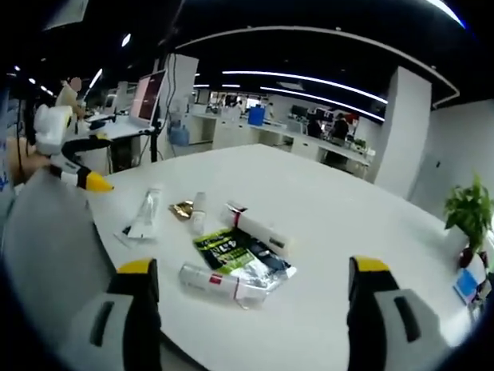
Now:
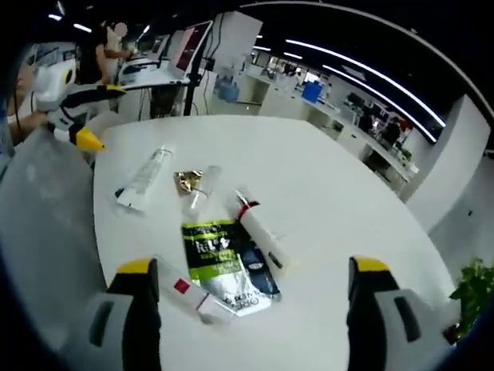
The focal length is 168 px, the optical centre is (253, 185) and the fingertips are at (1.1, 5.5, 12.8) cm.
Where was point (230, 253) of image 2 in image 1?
[239, 249]
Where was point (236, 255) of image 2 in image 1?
[245, 249]
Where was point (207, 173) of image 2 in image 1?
[198, 199]
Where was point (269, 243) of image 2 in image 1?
[267, 232]
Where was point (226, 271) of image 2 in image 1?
[242, 263]
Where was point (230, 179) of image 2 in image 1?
[216, 199]
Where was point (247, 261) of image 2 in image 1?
[256, 251]
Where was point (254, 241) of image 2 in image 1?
[255, 237]
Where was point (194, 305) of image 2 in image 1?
[231, 292]
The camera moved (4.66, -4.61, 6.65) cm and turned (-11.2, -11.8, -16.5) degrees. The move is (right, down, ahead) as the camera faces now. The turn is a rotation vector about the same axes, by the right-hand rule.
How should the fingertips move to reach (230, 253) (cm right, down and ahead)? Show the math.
Same point in image 1: (239, 249)
Lens distortion: small
With the camera's turn undone = (239, 249) rotated by (11.2, 11.8, 16.5) degrees = (261, 212)
Shift in y = 212 - 253 = -41 px
Pixels from centre = 212 - 185 = 27 px
Depth = (focal length × move down - pixels from centre × move ahead) / shift = (168 × (-4.61) - 27 × 6.65) / (-41) = (-774.48 - 179.55) / (-41) = -954.03 / (-41) = 23.3 cm
Right of the camera ≈ -3.5 cm
Down from the camera ≈ 10.1 cm
From the fingertips = (right, down, depth) - fingertips = (-3.5, 10.1, 23.3) - (1.1, 5.5, 12.8) = (-4.6, 4.6, 10.5) cm
Would the fingertips close on that exact spot? no
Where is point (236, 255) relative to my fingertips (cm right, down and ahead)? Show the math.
Same point in image 1: (245, 249)
Lens distortion: small
With the camera's turn undone = (245, 249) rotated by (11.2, 11.8, 16.5) degrees = (266, 214)
Shift in y = 214 - 255 = -41 px
Pixels from centre = 214 - 185 = 29 px
Depth = (focal length × move down - pixels from centre × move ahead) / shift = (168 × (-4.61) - 29 × 6.65) / (-41) = (-774.48 - 192.85) / (-41) = -967.33 / (-41) = 23.6 cm
Right of the camera ≈ -2.6 cm
Down from the camera ≈ 10.6 cm
From the fingertips = (right, down, depth) - fingertips = (-2.6, 10.6, 23.6) - (1.1, 5.5, 12.8) = (-3.7, 5.1, 10.8) cm
Would the fingertips close on that exact spot? no
